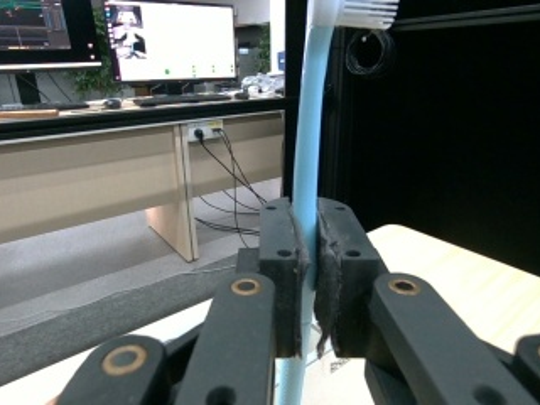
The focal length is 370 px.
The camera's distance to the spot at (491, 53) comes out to 39.4 inches.
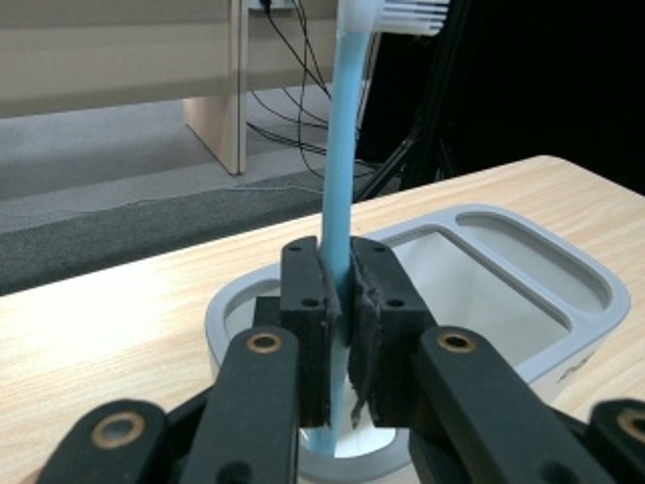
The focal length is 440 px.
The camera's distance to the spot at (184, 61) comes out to 52.8 inches.
